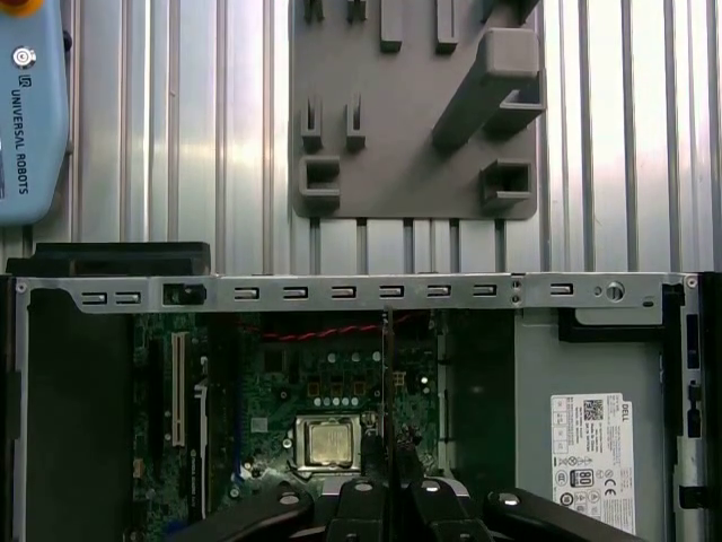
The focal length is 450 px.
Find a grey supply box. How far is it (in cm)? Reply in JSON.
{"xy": [417, 98], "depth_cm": 37.6}
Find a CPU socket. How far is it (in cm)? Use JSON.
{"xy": [327, 439], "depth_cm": 35.2}
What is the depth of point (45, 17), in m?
0.335
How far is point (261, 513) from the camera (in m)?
0.100
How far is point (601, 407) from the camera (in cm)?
22.5
